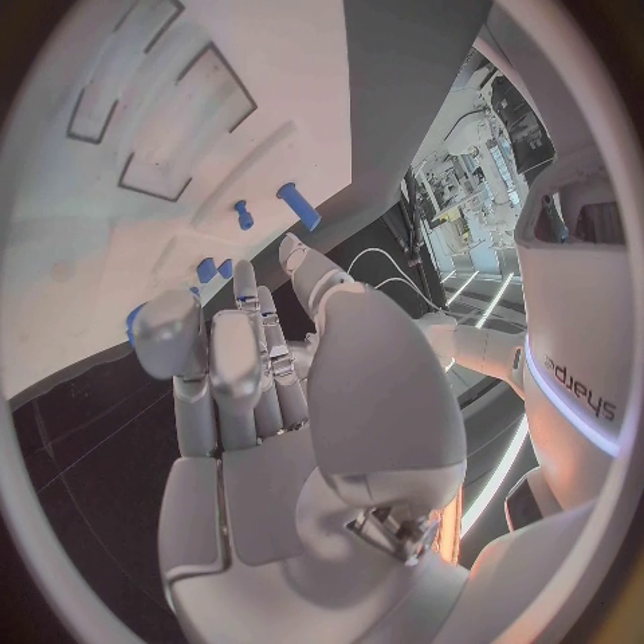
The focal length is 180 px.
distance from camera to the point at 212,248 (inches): 7
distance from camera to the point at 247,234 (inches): 8
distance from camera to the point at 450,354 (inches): 15
